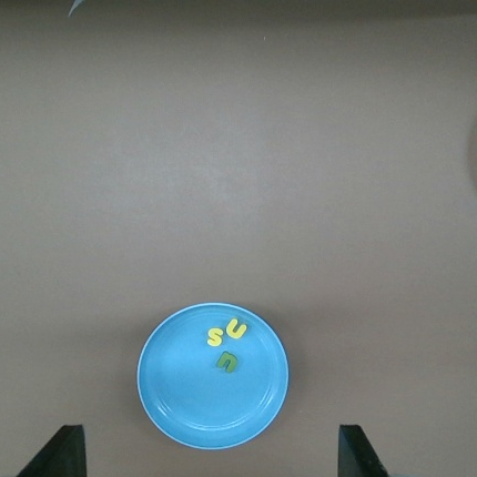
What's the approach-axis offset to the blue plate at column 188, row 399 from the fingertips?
40.6 centimetres
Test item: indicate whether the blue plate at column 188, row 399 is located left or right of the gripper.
left
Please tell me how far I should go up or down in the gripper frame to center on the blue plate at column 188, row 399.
down 14.8 centimetres
